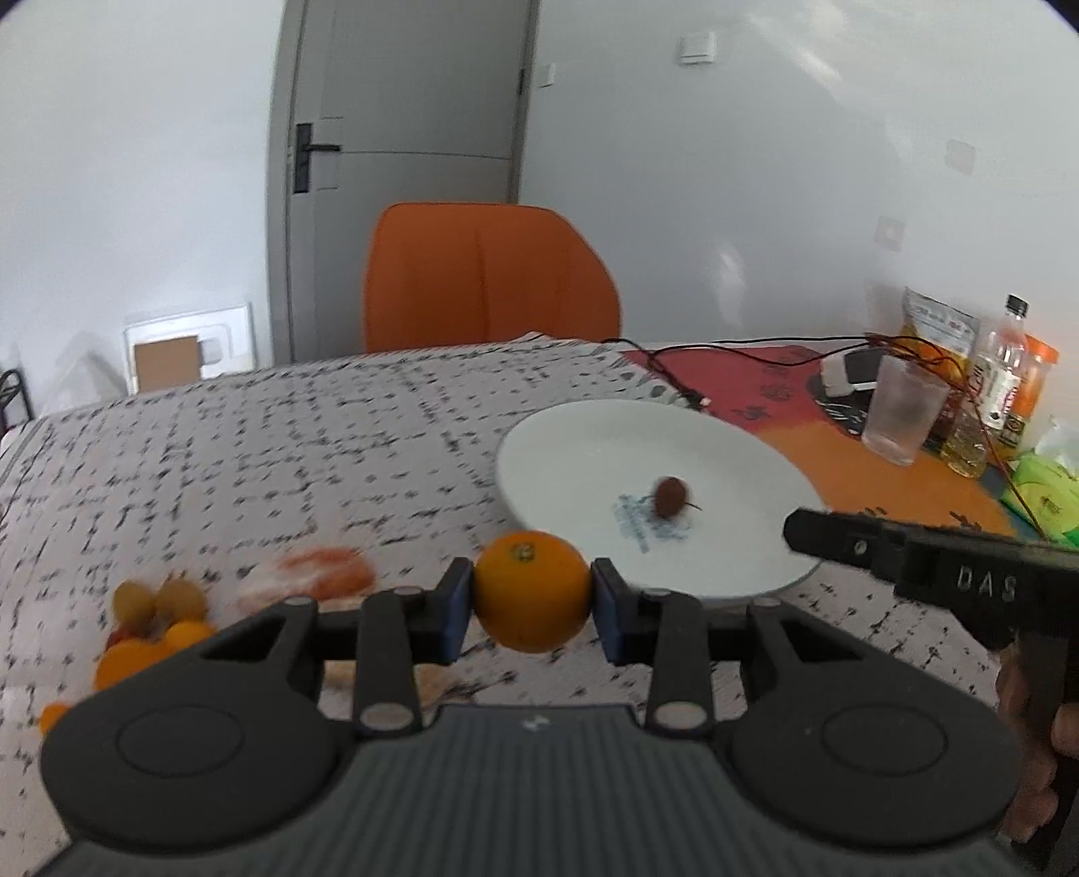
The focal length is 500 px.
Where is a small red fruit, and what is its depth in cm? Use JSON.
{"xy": [670, 498], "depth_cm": 30.0}
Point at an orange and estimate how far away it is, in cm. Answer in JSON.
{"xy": [532, 589], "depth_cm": 12.4}
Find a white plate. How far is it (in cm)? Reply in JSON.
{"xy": [587, 444], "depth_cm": 35.0}
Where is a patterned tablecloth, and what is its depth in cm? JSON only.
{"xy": [269, 459], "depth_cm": 31.8}
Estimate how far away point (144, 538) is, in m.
0.229
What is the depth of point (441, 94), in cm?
136.1
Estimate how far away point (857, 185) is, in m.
0.655
